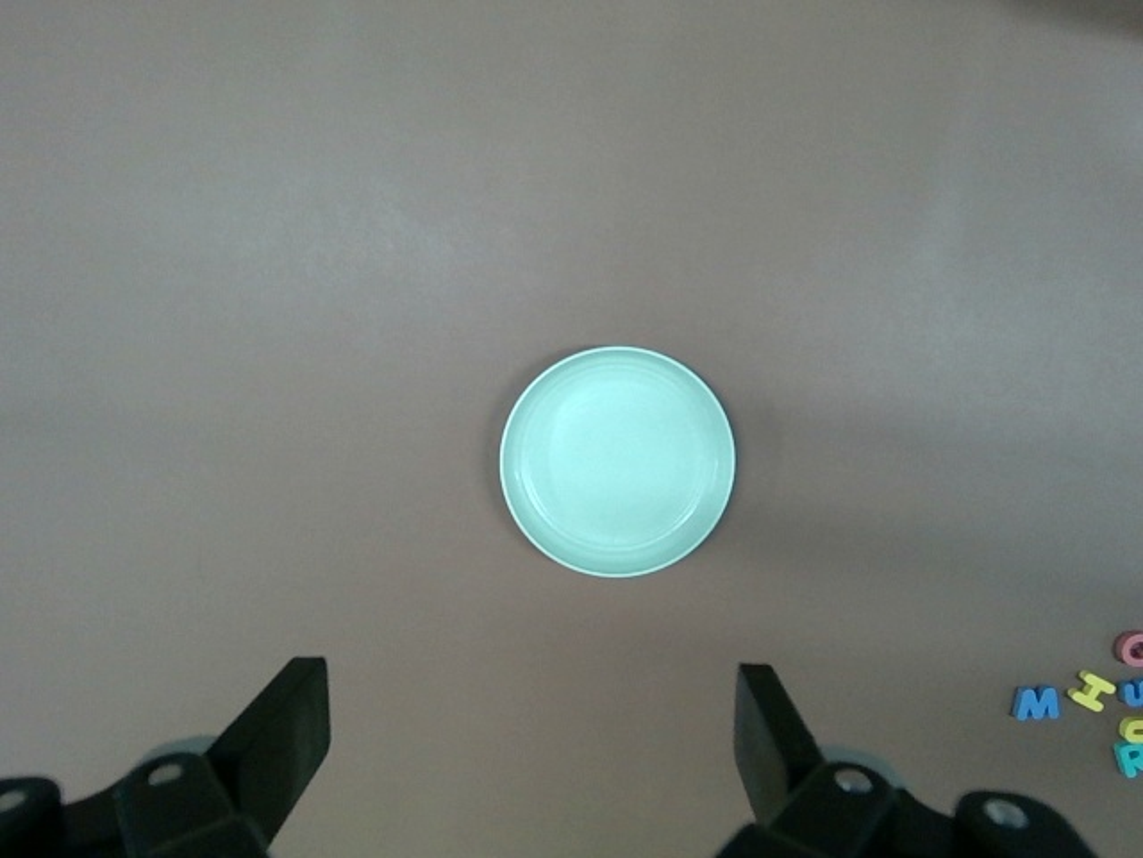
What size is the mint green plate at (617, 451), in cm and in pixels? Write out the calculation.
Real size ≈ 19.9 cm
Edge pixels: (500, 462), (734, 462)
Size in the image = 734 - 500 = 234 px
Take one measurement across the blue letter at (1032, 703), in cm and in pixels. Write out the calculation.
Real size ≈ 4.3 cm
Edge pixels: (1013, 703), (1058, 703)
Size in the image = 1058 - 1013 = 45 px
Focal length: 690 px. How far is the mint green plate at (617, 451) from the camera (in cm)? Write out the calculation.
Depth = focal length · real size / size in the image = 690 · 19.9 / 234 = 58.7 cm
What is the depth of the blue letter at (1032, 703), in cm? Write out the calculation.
Depth = focal length · real size / size in the image = 690 · 4.3 / 45 = 65.9 cm
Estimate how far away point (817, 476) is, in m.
0.618
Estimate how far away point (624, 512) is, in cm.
61.6
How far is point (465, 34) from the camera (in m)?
0.562
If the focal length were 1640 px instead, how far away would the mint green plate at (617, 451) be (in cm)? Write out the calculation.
Depth = focal length · real size / size in the image = 1640 · 19.9 / 234 = 139.5 cm
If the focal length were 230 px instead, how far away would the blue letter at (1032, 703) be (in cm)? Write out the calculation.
Depth = focal length · real size / size in the image = 230 · 4.3 / 45 = 22.0 cm
